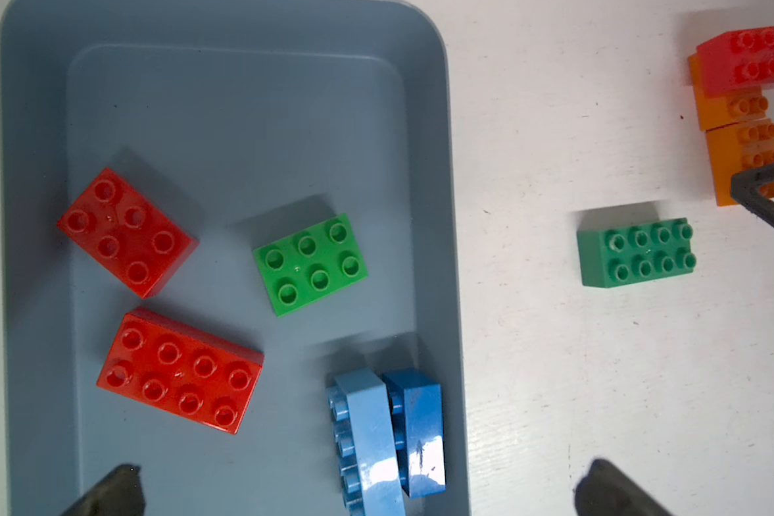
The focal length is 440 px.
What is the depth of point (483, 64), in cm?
26.1
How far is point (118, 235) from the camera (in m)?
0.194
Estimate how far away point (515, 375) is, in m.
0.258
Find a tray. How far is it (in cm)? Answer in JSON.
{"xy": [218, 16], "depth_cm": 20.5}
